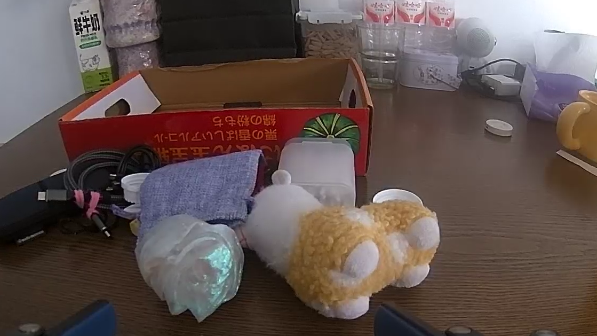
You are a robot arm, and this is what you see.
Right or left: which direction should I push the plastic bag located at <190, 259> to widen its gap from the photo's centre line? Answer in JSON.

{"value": "left"}

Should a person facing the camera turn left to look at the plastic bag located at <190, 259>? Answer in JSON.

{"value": "no"}

